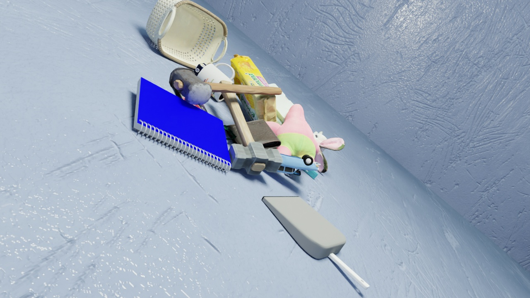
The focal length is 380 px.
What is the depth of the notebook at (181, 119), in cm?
78.0
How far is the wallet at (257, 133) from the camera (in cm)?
97.3
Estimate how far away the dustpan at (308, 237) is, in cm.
79.7
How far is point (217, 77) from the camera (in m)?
1.10
